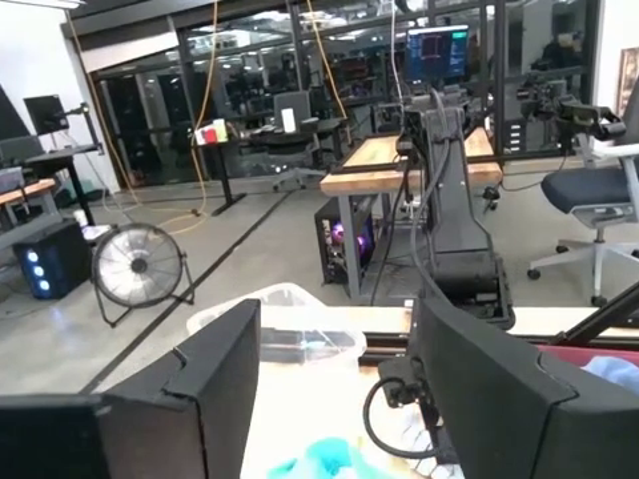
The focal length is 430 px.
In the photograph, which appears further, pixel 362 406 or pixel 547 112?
pixel 547 112

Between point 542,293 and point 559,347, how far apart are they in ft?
6.264

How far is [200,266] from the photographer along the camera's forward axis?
337.9 centimetres

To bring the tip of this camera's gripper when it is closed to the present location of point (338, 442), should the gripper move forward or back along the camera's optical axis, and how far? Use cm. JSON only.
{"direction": "forward", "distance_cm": 38.7}

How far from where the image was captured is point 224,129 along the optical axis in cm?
453.7

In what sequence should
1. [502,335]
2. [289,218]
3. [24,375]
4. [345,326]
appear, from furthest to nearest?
[289,218] → [24,375] → [345,326] → [502,335]

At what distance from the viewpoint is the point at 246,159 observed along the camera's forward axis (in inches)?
202.32

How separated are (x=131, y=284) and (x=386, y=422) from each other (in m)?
2.591

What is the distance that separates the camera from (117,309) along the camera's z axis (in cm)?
294.4

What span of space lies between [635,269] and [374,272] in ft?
4.692

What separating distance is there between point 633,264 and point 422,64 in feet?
6.629

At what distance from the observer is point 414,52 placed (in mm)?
3349

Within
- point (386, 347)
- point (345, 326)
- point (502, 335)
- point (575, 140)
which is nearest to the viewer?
point (502, 335)

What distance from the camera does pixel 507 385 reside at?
69 millimetres

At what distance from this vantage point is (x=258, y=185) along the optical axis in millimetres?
5223

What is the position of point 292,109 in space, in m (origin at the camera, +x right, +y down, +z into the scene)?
(-0.289, -1.357, 4.514)

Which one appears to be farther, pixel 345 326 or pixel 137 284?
pixel 137 284

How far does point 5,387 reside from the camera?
2.256m

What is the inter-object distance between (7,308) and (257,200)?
2615 mm

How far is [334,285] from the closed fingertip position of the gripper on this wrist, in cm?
262.2

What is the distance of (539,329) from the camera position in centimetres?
75.7

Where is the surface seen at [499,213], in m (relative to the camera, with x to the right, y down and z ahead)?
(1.424, -0.205, 3.448)

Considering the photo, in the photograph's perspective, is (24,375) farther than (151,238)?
No

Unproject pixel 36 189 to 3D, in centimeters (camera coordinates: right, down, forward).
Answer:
(-224.5, -39.6, 332.8)

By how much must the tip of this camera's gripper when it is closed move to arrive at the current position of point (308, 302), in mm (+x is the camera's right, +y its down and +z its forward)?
(-25, 81, 580)

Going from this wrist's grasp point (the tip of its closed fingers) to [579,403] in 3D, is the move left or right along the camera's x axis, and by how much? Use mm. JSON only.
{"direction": "right", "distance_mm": 28}
